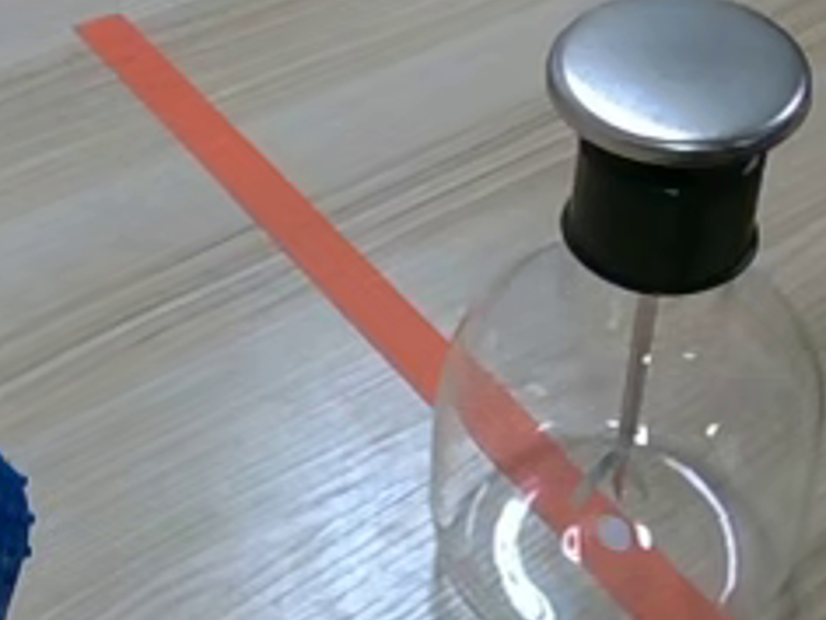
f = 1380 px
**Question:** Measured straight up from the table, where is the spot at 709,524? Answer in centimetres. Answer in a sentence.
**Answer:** It's 5.2 cm up.

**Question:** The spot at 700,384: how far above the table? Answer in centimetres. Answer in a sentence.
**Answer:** Its height is 8.8 cm.

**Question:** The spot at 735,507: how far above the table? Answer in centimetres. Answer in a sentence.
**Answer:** Its height is 5.5 cm.

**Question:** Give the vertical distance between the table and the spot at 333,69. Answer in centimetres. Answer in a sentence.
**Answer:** It's 0.0 cm up.

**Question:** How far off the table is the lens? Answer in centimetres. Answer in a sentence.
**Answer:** The camera is at 30.5 cm.

